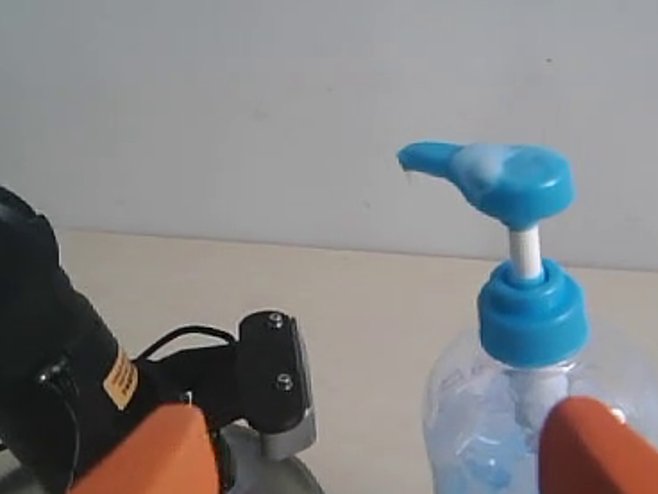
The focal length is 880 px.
**Question:** Please tell me the depth of the spot at pixel <244, 18> as seen from the camera. Use millimeters.
**Answer:** It's 644 millimeters away.

**Question:** If I'm looking through this camera, how far away is the spot at pixel <106, 221>, in millimeters?
**Answer:** The spot at pixel <106, 221> sits about 834 millimeters away.

**Question:** the depth at the spot at pixel <58, 126>, in millimeters?
**Answer:** That's 788 millimeters.

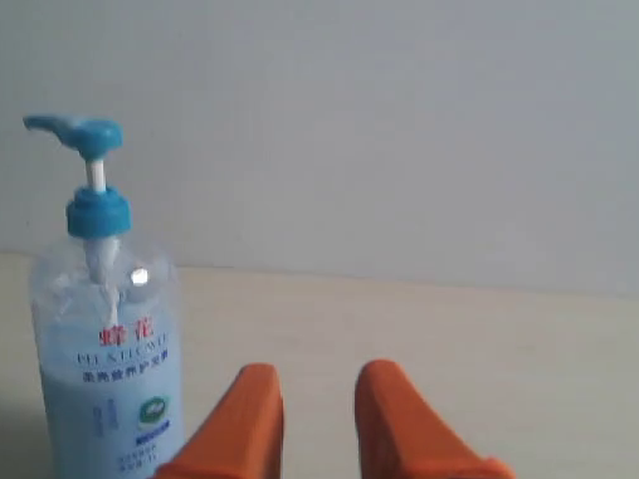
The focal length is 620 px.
**Question:** Please tell me the depth of the spot at pixel <14, 348> as seen from the camera. Use millimeters.
**Answer:** It's 567 millimeters away.

**Question:** If I'm looking through this camera, how far away is the spot at pixel <219, 78>, in millimeters?
**Answer:** The spot at pixel <219, 78> sits about 631 millimeters away.

**Question:** the depth at the spot at pixel <67, 177>, in millimeters?
**Answer:** That's 690 millimeters.

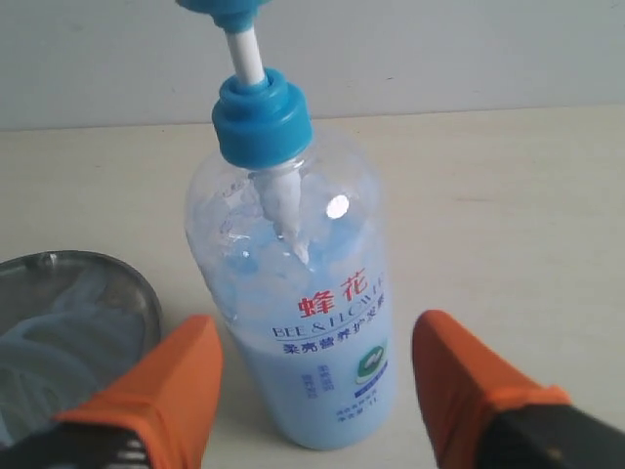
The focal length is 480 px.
**Question:** Please tell me the depth of the spot at pixel <139, 294> as seen from the camera. Use millimeters.
**Answer:** It's 382 millimeters away.

**Question:** If I'm looking through this camera, how far away is the spot at pixel <389, 257>, in millimeters?
**Answer:** The spot at pixel <389, 257> sits about 382 millimeters away.

**Question:** the depth at the spot at pixel <280, 295>, in millimeters?
**Answer:** That's 186 millimeters.

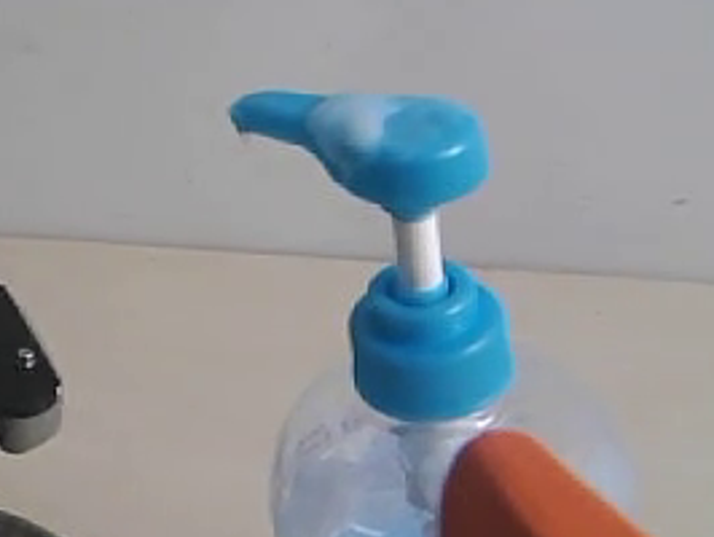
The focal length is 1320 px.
**Question:** Please tell me the depth of the spot at pixel <629, 245> as seen from the camera. Use millimeters.
**Answer:** It's 647 millimeters away.

**Question:** If I'm looking through this camera, how far away is the spot at pixel <551, 417>, in millimeters?
**Answer:** The spot at pixel <551, 417> sits about 314 millimeters away.

**Question:** the depth at the spot at pixel <189, 208>, in millimeters?
**Answer:** That's 707 millimeters.

